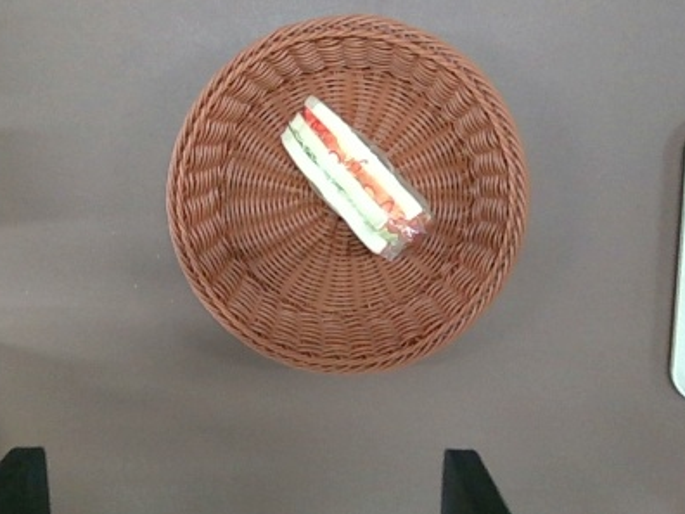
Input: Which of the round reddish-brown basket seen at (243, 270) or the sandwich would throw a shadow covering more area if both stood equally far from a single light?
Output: the round reddish-brown basket
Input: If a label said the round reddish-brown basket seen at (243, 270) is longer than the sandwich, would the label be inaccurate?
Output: no
